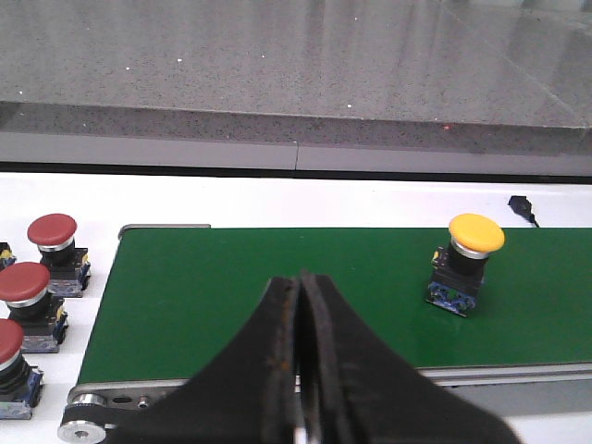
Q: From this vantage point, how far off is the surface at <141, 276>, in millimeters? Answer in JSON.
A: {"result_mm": 363}
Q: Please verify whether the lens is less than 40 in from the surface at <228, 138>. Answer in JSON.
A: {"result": true}
